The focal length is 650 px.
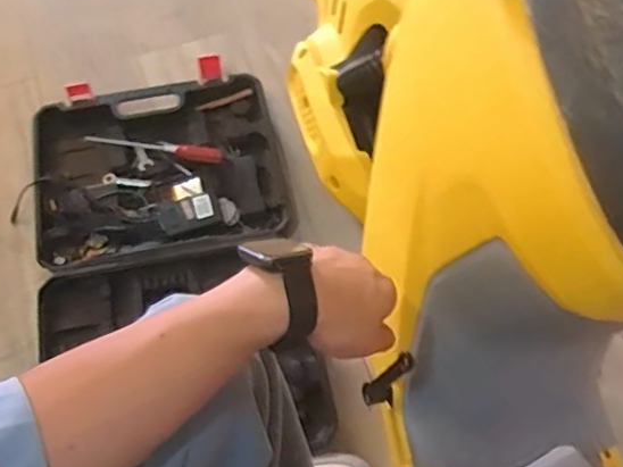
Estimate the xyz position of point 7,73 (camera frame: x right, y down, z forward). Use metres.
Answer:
(-0.614, -0.324, 1.262)

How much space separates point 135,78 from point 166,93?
13.5 centimetres

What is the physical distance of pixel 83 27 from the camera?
1.275 m

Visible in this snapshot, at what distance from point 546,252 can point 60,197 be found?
0.809 m

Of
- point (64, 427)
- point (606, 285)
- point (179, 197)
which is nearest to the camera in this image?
point (64, 427)

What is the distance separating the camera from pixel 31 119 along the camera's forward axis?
1.102 meters

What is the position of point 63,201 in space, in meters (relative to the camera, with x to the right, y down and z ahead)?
(-0.411, -0.053, 1.039)

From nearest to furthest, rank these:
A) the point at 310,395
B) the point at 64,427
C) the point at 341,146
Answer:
the point at 64,427
the point at 341,146
the point at 310,395

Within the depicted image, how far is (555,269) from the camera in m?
0.501

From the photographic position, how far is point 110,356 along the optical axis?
39.5 cm

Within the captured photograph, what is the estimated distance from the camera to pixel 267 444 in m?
0.502

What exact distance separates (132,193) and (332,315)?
0.741m

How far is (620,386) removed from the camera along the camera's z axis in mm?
1070

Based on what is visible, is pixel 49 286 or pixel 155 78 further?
pixel 155 78

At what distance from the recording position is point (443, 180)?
0.585 metres

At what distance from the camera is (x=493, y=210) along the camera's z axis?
53.0 centimetres

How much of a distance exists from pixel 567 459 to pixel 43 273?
852mm

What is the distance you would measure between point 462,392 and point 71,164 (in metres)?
0.767

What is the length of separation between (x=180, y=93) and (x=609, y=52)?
873 millimetres

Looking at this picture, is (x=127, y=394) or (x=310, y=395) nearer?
(x=127, y=394)

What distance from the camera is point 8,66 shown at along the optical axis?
4.139 ft

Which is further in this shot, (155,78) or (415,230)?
(155,78)

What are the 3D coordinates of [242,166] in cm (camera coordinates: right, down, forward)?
(-12.1, -11.7, 112.2)
